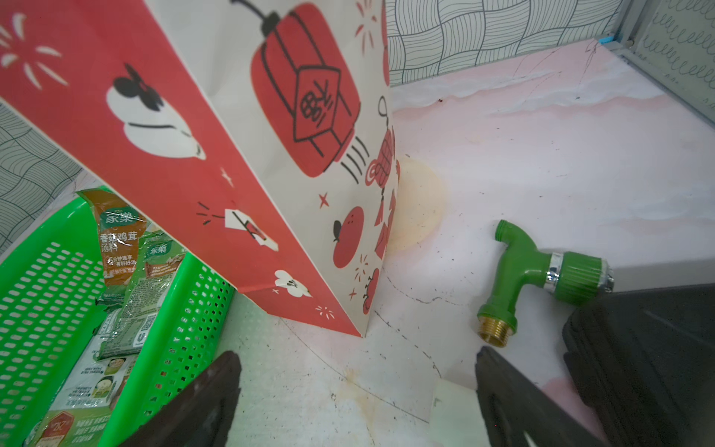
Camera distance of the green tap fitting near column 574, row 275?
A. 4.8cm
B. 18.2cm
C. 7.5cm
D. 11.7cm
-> B
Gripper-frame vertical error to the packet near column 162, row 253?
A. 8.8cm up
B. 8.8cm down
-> B
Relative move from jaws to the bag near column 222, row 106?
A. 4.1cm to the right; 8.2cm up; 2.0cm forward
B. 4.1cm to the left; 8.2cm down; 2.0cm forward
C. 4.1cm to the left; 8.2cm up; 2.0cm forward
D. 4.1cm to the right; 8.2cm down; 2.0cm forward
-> C
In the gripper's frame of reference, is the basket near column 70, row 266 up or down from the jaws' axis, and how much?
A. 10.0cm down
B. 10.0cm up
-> A
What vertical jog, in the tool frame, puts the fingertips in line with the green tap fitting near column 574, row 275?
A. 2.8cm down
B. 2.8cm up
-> A
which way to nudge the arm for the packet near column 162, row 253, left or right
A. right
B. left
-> B
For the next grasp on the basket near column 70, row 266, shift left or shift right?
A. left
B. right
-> A
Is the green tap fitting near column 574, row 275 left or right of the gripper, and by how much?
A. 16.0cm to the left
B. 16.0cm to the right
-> B
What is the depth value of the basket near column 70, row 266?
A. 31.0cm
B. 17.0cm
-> A
